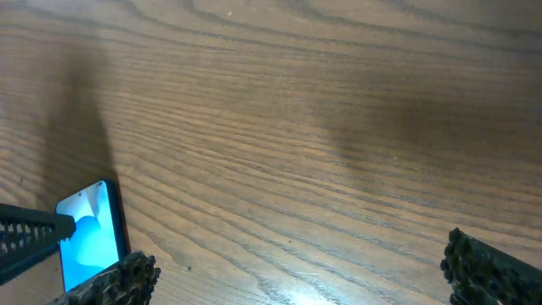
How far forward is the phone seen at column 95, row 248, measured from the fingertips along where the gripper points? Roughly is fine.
about 14 centimetres
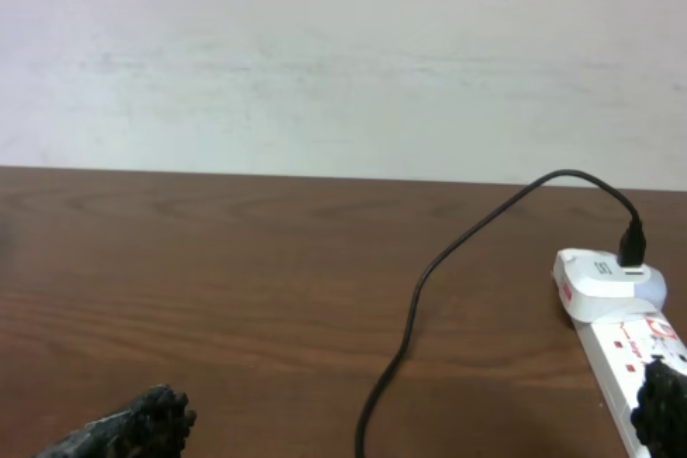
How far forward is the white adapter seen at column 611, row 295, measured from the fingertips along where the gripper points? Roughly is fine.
about 21 centimetres
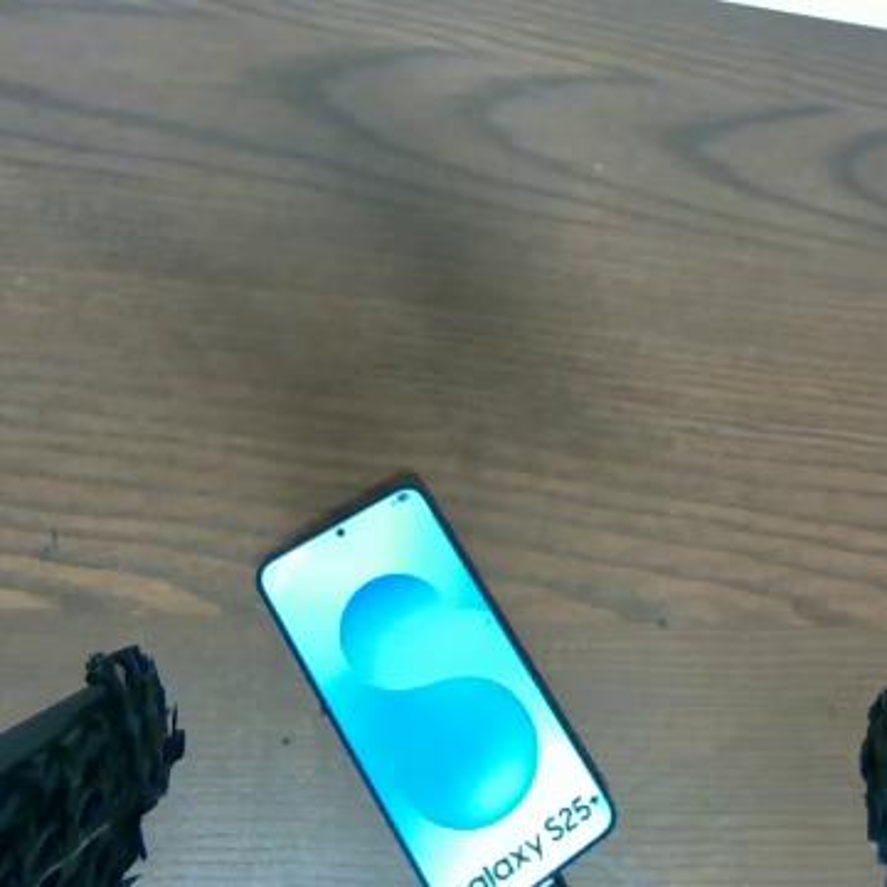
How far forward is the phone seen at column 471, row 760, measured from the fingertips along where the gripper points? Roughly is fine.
about 15 centimetres
